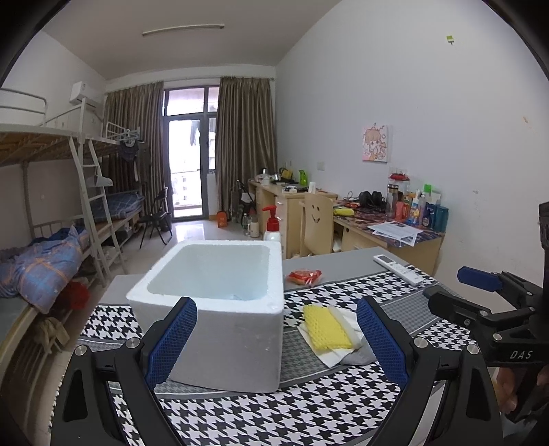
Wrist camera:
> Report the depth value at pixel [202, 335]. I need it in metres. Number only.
0.192
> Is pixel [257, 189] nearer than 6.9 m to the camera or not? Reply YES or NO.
YES
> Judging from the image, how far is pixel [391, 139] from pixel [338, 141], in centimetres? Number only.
72.6
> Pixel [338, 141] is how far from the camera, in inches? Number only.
75.8
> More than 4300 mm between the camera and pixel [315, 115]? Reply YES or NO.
NO
